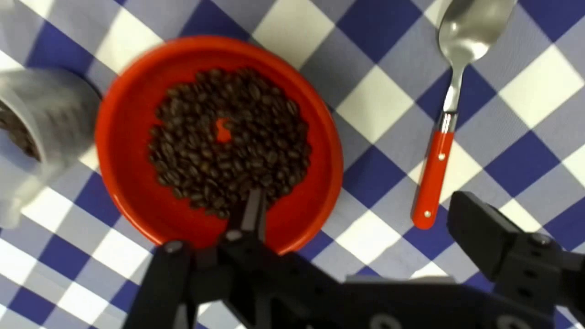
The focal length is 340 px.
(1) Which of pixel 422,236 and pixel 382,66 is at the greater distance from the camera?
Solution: Pixel 422,236
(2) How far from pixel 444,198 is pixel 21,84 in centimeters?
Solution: Around 31.9cm
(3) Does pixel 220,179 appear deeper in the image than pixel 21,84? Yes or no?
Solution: Yes
